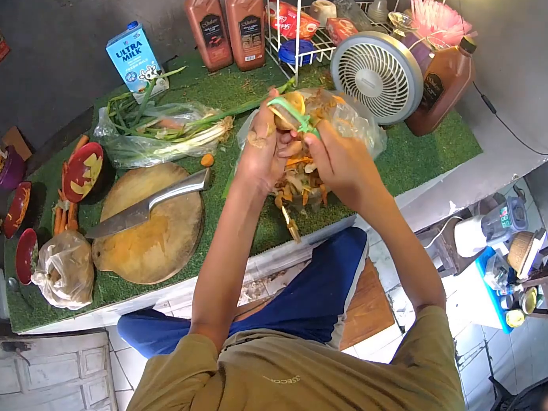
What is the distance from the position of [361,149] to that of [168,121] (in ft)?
1.279

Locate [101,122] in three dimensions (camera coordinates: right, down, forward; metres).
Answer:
(-0.381, -0.180, 0.411)

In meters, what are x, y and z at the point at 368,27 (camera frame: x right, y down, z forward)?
(0.235, -0.455, 0.462)

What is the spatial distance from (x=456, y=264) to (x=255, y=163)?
1107 mm

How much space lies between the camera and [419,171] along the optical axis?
439mm

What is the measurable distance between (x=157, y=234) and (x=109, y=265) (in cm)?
13.1

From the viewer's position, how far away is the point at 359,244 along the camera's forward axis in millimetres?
644

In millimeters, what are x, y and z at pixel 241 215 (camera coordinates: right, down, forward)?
(-43, 13, 316)

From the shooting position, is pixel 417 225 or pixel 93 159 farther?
pixel 417 225

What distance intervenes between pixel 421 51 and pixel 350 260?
0.572 metres

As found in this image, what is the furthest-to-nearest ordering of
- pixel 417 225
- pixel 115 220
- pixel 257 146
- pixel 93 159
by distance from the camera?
1. pixel 417 225
2. pixel 93 159
3. pixel 115 220
4. pixel 257 146

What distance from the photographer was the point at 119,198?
16.55 inches

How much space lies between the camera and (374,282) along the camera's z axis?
1043 millimetres

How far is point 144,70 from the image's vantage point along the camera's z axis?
17.60 inches

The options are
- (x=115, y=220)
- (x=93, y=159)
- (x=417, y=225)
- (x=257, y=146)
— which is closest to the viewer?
(x=257, y=146)

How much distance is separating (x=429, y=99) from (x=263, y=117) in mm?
339

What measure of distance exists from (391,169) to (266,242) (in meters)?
0.284

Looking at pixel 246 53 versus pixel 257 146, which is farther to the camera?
pixel 246 53

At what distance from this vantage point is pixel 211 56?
49.1 centimetres

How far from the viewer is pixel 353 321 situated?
1001mm

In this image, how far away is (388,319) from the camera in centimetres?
99.3

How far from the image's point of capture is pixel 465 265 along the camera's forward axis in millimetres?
875
